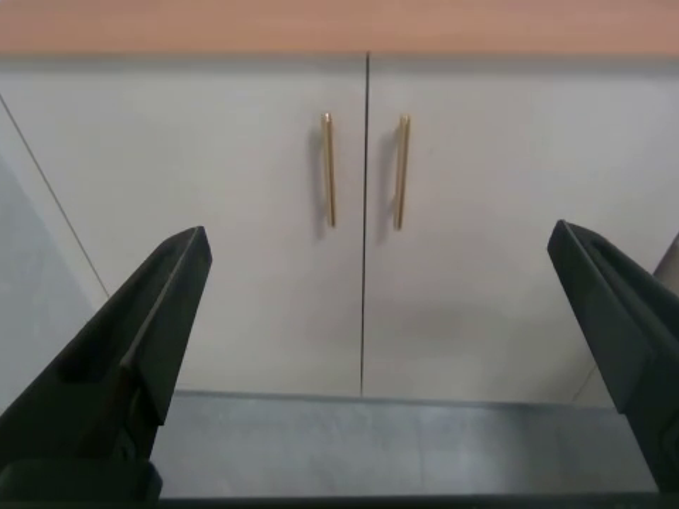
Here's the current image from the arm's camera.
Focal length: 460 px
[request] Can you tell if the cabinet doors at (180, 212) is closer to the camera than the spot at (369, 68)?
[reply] No
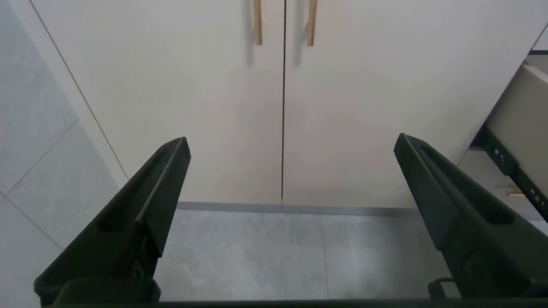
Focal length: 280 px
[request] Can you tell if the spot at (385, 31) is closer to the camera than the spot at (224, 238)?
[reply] Yes
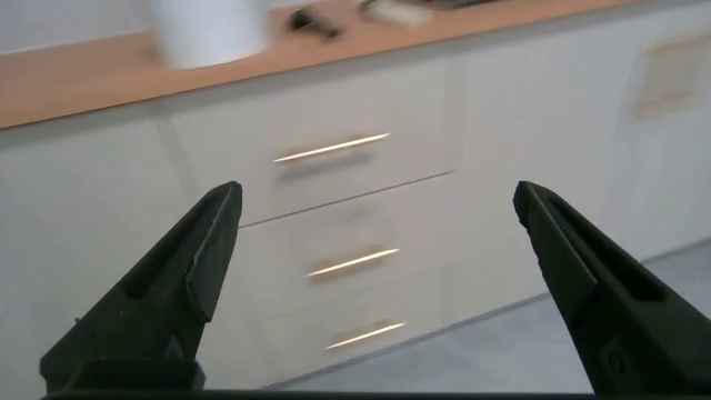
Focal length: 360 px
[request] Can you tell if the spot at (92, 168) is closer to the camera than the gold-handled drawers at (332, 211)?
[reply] Yes
